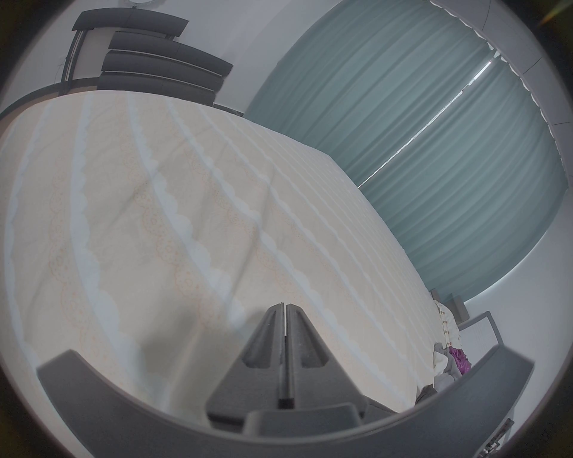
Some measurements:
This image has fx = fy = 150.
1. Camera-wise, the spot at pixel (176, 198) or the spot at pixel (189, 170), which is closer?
The spot at pixel (176, 198).
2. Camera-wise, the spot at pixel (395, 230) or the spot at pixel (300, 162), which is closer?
The spot at pixel (300, 162).
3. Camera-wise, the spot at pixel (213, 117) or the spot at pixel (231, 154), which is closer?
The spot at pixel (231, 154).
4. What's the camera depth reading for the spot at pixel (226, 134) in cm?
26.1cm.
